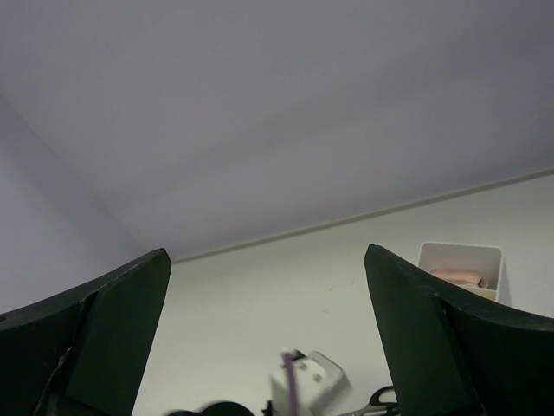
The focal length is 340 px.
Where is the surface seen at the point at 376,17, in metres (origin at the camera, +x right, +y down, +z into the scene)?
(0.165, -0.324, 0.570)

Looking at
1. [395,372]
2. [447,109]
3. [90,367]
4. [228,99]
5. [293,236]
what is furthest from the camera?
[293,236]

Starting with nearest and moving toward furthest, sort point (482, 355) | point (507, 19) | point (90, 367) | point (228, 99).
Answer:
point (482, 355) < point (90, 367) < point (507, 19) < point (228, 99)

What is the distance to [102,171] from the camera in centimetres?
90.6

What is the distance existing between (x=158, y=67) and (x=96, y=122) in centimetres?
23.4

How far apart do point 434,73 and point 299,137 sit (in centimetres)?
28.4

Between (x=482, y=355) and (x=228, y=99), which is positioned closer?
(x=482, y=355)

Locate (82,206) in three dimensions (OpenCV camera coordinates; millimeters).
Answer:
(-543, -11, 941)

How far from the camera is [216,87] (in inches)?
27.75

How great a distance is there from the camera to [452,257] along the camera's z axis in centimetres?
44.0

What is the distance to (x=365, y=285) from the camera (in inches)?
24.35

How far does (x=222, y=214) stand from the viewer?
0.929m

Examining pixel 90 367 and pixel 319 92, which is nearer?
pixel 90 367

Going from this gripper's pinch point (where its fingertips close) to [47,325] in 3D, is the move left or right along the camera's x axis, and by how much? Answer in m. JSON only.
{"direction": "left", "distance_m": 0.044}

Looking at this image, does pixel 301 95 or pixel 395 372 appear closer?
pixel 395 372

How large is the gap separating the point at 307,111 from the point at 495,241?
1.372 ft

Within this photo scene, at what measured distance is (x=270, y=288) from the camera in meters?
0.737

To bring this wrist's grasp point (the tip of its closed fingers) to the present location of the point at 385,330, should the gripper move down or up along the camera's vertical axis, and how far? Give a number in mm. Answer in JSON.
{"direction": "down", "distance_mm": 24}

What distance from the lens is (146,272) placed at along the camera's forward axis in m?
0.124

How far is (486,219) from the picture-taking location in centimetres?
61.0

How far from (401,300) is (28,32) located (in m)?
0.904

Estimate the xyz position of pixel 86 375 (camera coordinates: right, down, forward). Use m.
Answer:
(-0.048, 0.042, 0.085)

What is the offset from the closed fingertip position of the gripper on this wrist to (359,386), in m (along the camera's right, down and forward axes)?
(0.120, 0.229, 0.331)

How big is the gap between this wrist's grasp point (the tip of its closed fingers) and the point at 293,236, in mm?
700

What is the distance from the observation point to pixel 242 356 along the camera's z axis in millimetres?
621

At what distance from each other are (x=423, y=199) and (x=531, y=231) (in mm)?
234

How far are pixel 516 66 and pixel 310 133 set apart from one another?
379 mm
